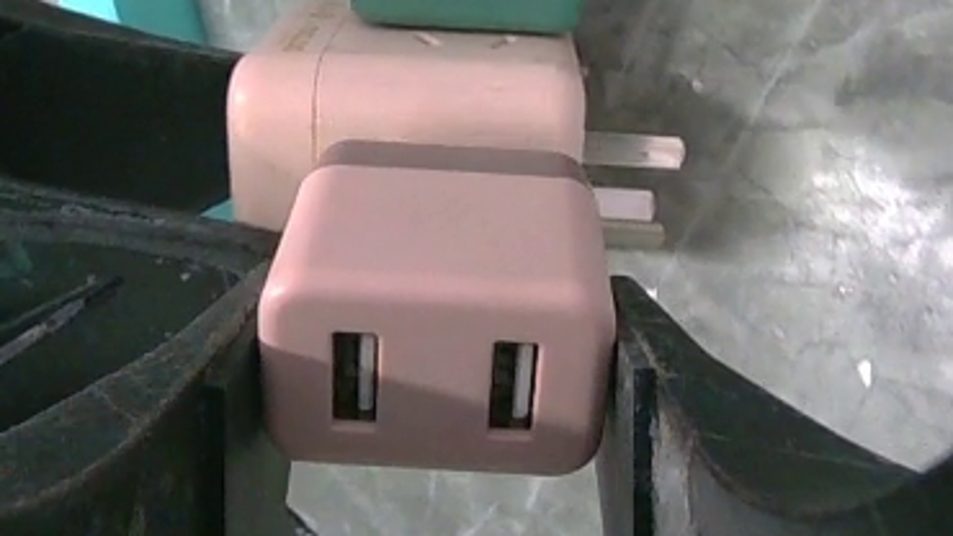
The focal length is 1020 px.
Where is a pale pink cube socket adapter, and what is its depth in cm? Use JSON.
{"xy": [436, 320], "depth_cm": 11.2}
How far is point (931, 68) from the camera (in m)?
0.153
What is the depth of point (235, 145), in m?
0.162
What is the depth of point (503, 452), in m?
0.117
